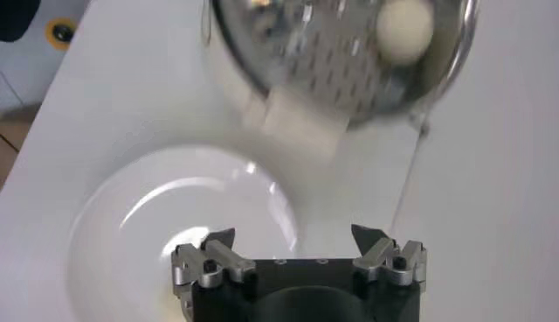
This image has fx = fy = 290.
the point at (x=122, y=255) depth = 386 millimeters
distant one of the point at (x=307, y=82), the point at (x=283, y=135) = the point at (x=307, y=82)
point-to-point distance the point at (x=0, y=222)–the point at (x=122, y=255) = 141 millimeters
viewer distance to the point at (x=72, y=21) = 776 millimeters
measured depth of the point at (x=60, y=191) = 364 millimeters
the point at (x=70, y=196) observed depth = 368 millimeters
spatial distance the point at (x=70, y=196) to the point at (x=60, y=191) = 12 millimeters
